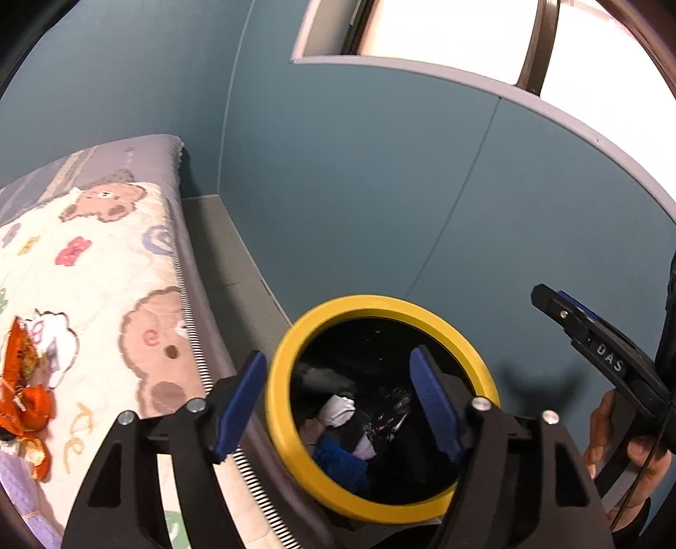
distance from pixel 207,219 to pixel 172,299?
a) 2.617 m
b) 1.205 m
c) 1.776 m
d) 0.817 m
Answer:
b) 1.205 m
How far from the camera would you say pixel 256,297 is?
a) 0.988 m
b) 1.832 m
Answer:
a) 0.988 m
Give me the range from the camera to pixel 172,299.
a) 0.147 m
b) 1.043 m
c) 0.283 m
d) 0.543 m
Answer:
c) 0.283 m
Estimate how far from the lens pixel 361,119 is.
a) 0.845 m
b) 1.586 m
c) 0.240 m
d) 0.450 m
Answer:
d) 0.450 m
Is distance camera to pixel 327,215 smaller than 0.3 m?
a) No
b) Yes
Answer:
a) No
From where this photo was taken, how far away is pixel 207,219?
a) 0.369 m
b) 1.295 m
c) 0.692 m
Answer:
b) 1.295 m
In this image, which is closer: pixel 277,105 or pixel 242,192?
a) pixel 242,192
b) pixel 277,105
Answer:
b) pixel 277,105
